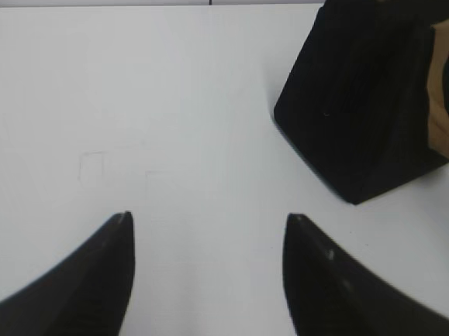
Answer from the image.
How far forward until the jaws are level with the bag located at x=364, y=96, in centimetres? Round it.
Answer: About 22 cm.
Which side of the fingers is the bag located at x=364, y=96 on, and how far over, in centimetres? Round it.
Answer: 13 cm right, roughly.
